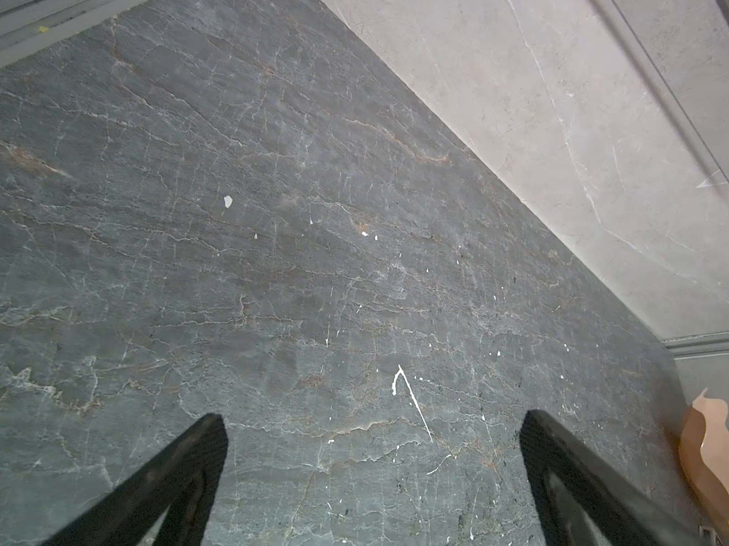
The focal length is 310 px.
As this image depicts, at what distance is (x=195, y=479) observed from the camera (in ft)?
0.27

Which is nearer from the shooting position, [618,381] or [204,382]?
[204,382]

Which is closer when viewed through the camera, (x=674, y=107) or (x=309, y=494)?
(x=309, y=494)

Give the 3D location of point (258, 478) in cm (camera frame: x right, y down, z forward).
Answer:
(-6.8, 12.4, 20.5)

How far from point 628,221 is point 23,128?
2.541 feet

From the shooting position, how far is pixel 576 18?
1.175 feet

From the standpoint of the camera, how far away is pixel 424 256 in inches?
13.92

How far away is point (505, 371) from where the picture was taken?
14.47 inches

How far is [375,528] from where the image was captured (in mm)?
233

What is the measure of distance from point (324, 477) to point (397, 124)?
378 mm

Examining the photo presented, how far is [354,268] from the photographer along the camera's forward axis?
296 mm

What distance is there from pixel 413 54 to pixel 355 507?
1.685ft

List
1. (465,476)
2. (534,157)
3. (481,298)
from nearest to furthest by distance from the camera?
(465,476) → (481,298) → (534,157)

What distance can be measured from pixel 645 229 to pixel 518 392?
42.4 cm

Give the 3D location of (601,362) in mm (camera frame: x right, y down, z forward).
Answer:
(400, 141, 508)

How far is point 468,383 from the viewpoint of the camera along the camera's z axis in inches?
12.99

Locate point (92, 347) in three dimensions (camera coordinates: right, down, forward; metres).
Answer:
(-0.156, 0.040, 0.183)

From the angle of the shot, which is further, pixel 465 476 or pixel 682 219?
pixel 682 219

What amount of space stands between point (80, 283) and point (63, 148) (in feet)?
0.29

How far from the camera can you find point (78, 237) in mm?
194

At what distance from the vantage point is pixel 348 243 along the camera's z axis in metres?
0.30

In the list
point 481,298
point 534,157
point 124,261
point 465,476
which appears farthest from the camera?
point 534,157

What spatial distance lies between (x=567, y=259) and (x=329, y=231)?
0.49 m
